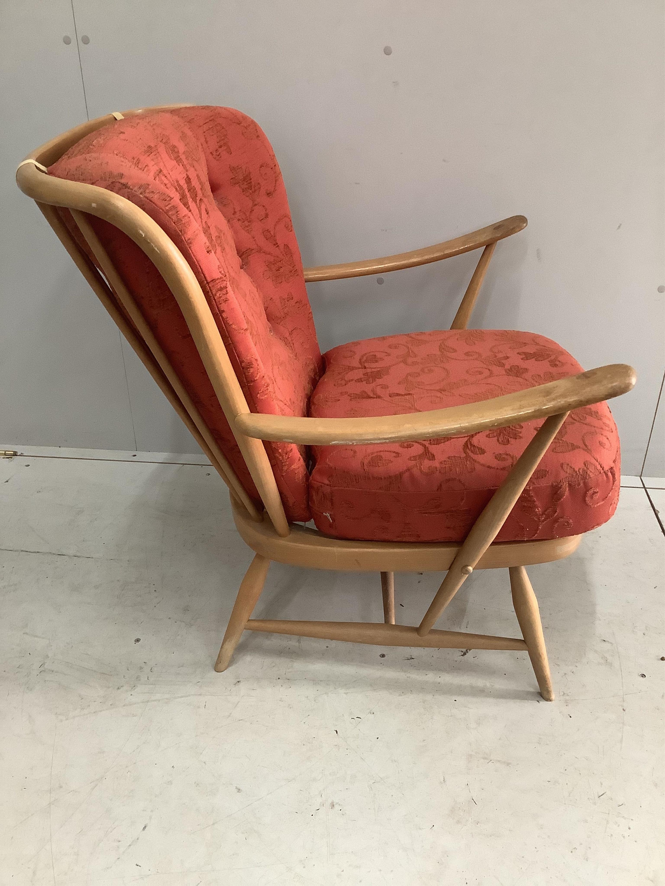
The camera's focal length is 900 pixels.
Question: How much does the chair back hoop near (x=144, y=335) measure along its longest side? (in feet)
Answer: Approximately 2 feet.

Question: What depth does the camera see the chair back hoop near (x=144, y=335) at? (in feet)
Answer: Its depth is about 4 feet.

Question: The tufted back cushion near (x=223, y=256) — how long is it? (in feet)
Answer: Around 2 feet long.

